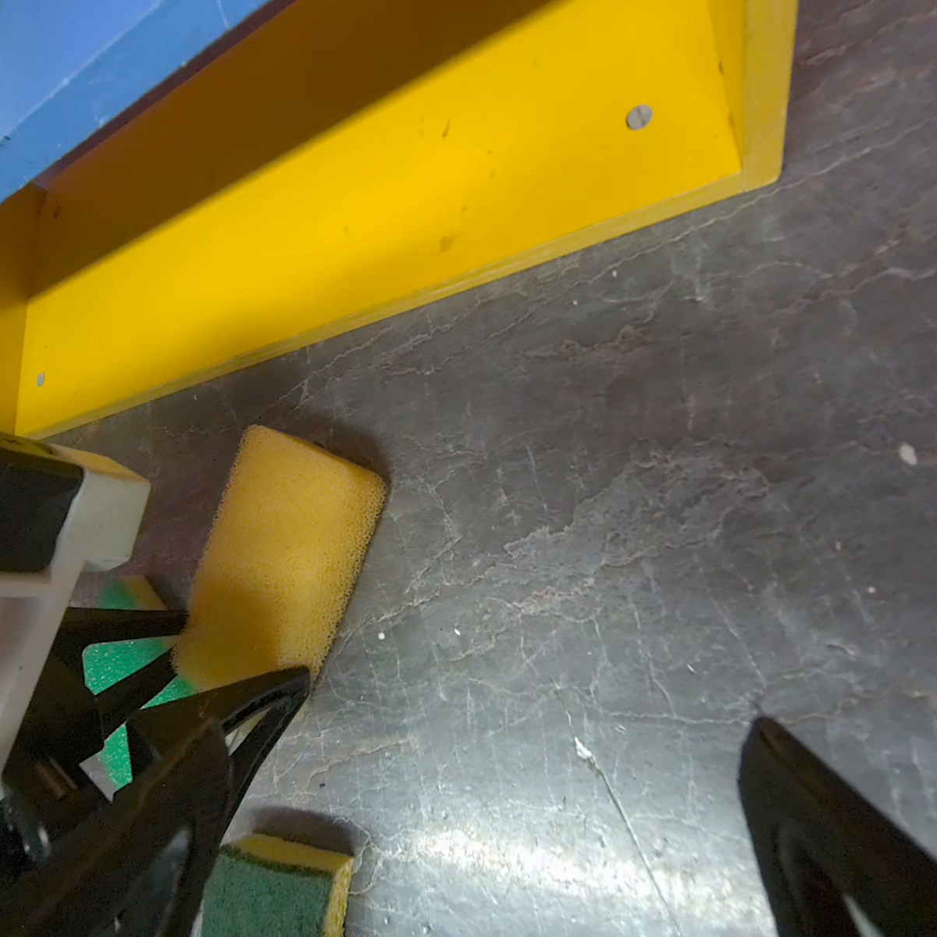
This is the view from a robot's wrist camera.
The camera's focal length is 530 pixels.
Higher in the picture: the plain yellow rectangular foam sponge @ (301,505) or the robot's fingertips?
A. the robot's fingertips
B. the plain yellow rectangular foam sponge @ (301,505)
B
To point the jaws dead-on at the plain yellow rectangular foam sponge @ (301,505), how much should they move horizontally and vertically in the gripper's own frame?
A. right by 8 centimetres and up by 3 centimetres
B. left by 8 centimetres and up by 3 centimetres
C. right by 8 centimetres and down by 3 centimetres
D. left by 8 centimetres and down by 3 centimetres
D
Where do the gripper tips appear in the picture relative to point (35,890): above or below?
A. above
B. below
A
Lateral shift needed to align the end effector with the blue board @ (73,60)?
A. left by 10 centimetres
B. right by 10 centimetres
A
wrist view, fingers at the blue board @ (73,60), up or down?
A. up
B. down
A
